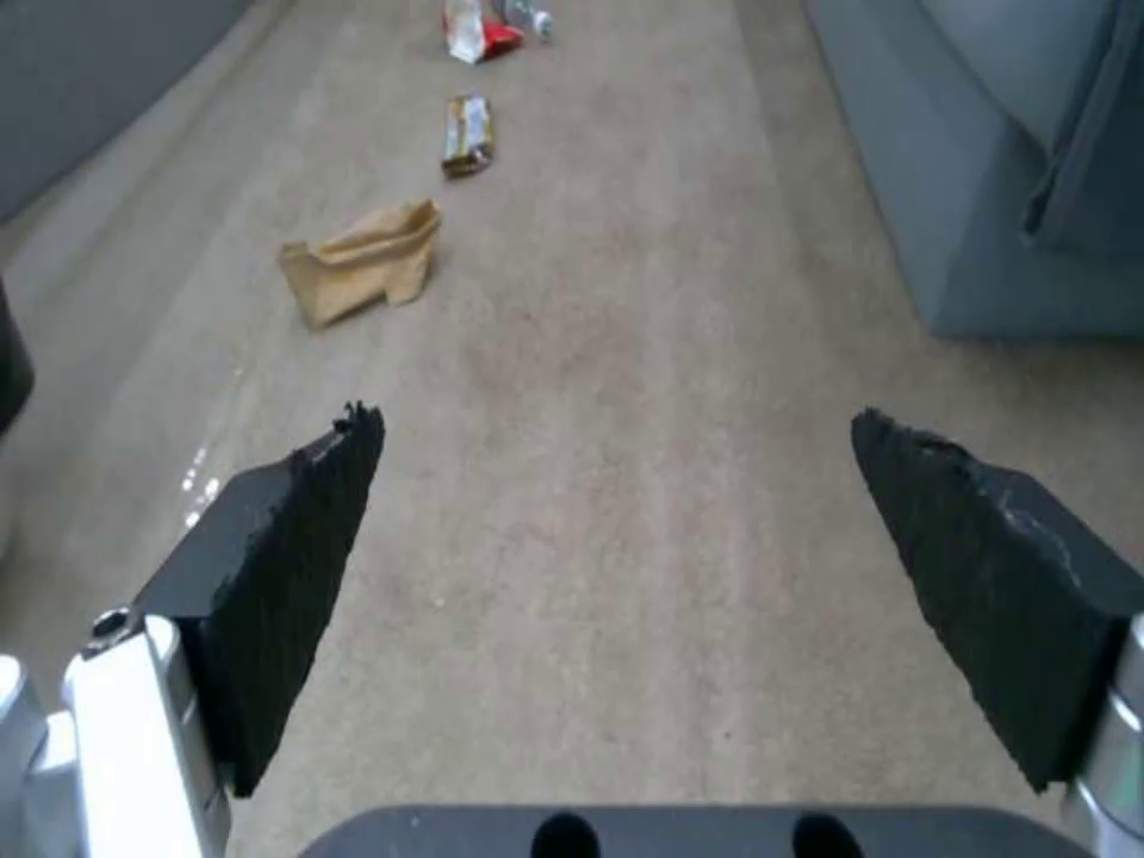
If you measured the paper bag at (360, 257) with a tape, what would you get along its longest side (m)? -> Approximately 0.168 m.
